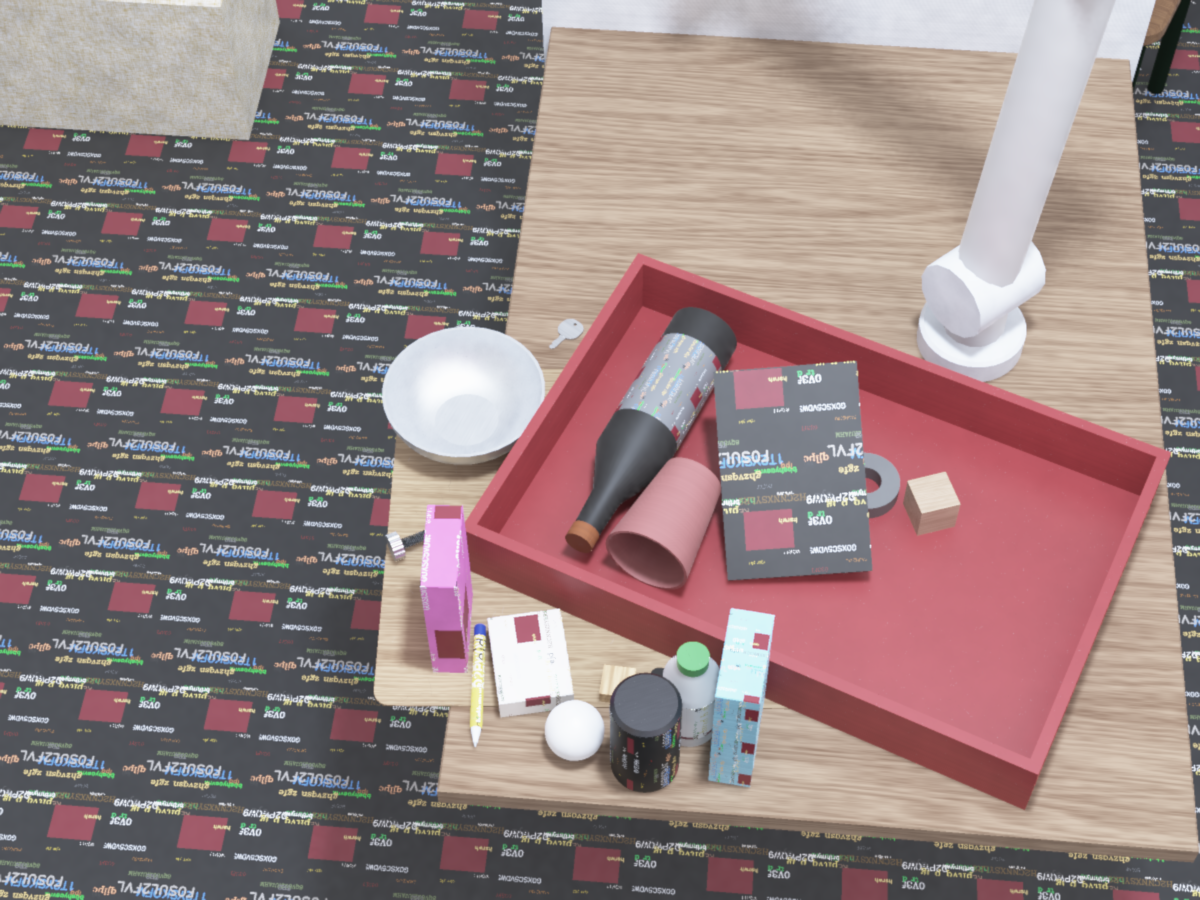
farther target (the spot at 899,203, the bottle near 694,691): spot at 899,203
the cup near 666,525 / the bolt near 402,543 distance (m): 0.28
measured depth of the spot at 559,728 (m): 1.89
the box near 530,662 distance to camera (m): 1.96
